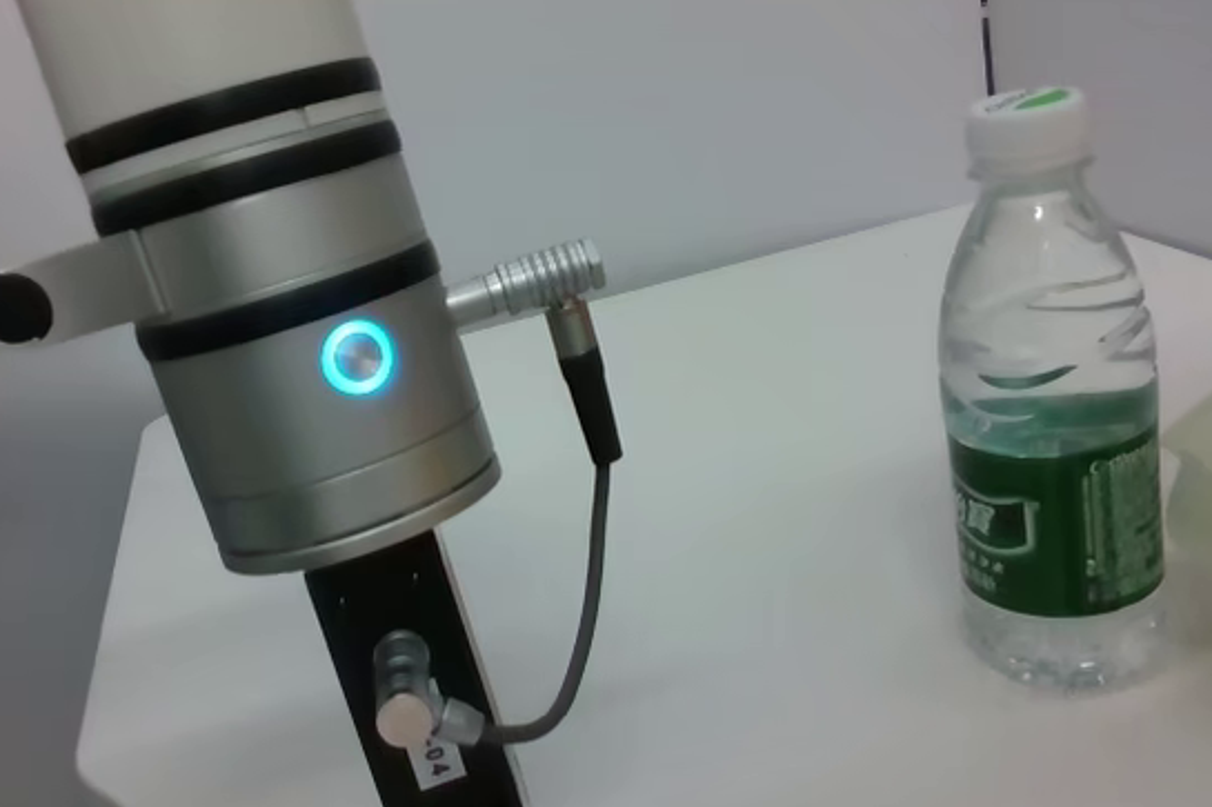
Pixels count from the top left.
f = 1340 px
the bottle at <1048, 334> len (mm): 178
